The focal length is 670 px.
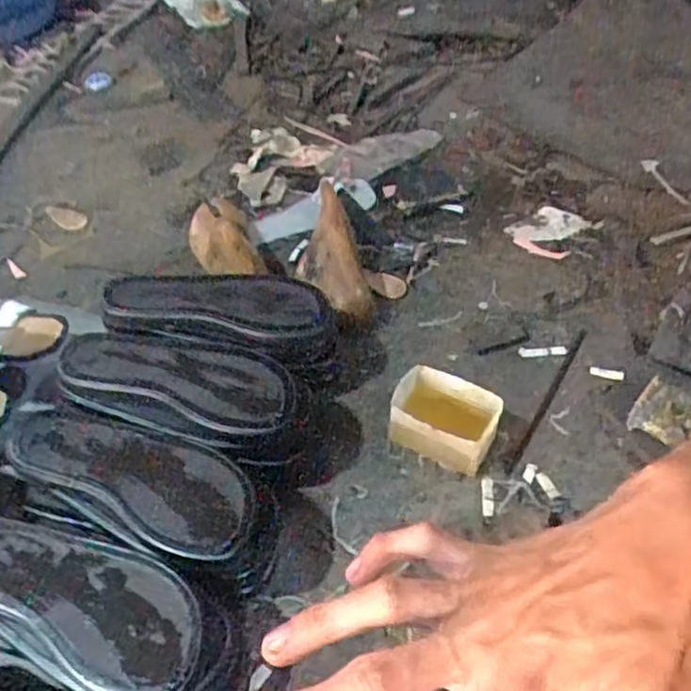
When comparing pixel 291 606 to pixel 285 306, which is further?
pixel 285 306

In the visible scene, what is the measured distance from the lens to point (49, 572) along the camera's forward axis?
1.623 ft

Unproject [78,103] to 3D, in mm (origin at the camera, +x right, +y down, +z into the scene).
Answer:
(-475, -431, 1190)

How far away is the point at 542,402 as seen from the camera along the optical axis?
691mm

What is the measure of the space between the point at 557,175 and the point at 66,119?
2.662ft

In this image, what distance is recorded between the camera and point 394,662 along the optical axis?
24.6cm

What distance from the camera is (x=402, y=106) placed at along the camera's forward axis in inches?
42.17

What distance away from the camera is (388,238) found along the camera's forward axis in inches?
35.14

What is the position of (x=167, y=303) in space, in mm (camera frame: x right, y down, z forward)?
(-183, -43, 687)

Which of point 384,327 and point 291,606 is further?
point 384,327

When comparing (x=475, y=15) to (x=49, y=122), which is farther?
(x=475, y=15)

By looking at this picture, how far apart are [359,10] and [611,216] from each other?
2.359ft

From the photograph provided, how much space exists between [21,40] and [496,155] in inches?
38.83

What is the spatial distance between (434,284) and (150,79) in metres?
0.74

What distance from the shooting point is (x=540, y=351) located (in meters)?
0.74

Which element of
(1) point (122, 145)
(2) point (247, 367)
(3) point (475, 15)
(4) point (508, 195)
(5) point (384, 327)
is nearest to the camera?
(2) point (247, 367)

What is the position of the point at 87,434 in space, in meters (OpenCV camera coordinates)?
(-0.224, 0.077, 0.580)

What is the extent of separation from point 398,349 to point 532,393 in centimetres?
15.2

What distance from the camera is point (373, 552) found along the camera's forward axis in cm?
29.6

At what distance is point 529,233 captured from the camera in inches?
35.15

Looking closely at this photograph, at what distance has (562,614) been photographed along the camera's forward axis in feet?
0.82

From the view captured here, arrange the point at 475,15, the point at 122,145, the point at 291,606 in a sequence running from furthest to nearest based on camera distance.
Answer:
the point at 475,15
the point at 122,145
the point at 291,606

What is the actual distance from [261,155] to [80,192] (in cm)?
27.4
